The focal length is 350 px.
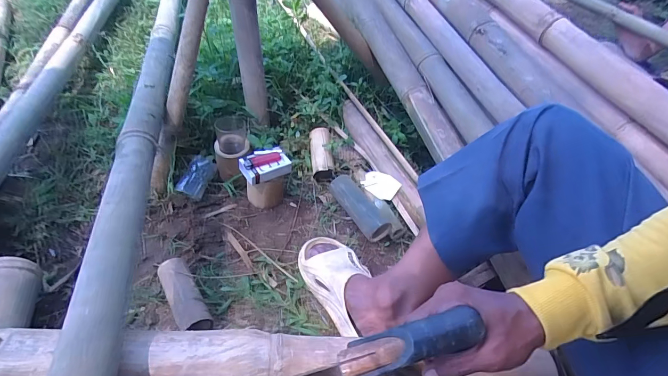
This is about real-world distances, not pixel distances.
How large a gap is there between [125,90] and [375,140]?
0.645 m

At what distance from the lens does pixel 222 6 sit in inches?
47.57

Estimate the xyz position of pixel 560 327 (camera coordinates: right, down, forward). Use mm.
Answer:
(199, 122, 309)

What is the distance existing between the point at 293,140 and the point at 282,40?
1.218 ft

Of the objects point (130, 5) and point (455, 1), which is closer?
point (455, 1)

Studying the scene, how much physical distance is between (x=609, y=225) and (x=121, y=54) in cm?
119.6

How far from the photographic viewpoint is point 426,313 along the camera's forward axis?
0.309m

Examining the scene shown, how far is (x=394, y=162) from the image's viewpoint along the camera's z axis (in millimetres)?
844

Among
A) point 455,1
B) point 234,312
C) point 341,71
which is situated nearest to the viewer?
point 234,312

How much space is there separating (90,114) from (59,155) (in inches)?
4.56

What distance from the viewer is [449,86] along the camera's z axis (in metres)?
0.767

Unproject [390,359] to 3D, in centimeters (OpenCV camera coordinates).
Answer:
(4.6, 13.9, 28.5)

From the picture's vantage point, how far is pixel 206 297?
0.623m

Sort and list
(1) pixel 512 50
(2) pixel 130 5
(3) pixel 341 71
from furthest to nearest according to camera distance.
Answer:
(2) pixel 130 5 → (3) pixel 341 71 → (1) pixel 512 50

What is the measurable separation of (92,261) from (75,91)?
0.723m

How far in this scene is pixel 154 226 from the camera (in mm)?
749

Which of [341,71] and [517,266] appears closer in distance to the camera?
[517,266]

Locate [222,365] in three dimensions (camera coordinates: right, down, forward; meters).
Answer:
(-0.134, 0.213, 0.424)

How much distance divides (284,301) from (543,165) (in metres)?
0.480

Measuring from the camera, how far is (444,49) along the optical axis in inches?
31.42

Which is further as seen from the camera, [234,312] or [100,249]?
[234,312]

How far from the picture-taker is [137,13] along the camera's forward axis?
1.217 meters

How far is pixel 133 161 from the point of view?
0.548 meters
